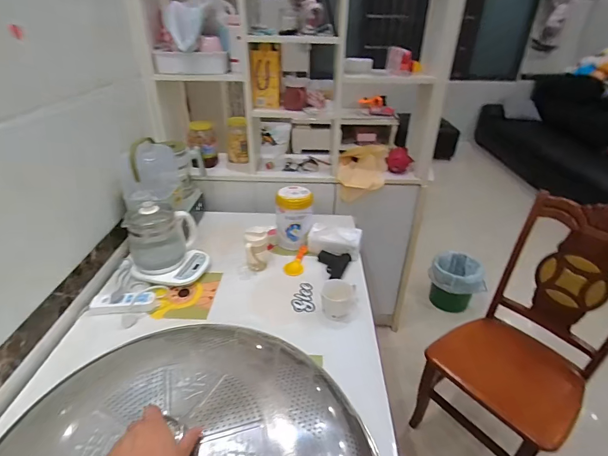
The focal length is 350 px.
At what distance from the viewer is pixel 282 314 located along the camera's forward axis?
3.169 ft

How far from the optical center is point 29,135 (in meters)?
0.701

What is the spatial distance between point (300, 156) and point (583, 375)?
4.695 feet

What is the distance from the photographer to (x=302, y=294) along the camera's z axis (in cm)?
103.0

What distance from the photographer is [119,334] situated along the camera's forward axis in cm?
86.1

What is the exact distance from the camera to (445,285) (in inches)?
80.97

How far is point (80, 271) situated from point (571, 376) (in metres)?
1.661

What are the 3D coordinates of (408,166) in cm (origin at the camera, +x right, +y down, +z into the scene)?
(45.5, -26.7, 153.2)

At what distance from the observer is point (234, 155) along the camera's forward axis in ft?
5.312

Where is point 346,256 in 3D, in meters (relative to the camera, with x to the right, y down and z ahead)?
(0.142, 0.095, 1.158)

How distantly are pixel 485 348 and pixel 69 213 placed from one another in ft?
4.424

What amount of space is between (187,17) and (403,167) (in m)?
1.004

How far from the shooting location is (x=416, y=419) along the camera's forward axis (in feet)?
4.901

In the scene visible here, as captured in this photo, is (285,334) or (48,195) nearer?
(48,195)

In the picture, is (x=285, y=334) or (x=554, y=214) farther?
(x=554, y=214)

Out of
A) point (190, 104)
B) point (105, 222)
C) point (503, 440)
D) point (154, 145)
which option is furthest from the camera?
point (190, 104)

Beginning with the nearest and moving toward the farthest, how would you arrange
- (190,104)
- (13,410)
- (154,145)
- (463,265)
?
(13,410) < (154,145) < (463,265) < (190,104)

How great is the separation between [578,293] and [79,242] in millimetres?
1599

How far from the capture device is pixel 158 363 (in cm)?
63.7

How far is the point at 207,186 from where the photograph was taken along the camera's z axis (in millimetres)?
1508

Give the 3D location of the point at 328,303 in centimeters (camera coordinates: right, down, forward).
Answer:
(6.8, 20.6, 94.8)

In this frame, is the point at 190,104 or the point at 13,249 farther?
the point at 190,104

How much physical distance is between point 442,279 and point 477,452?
0.919 m
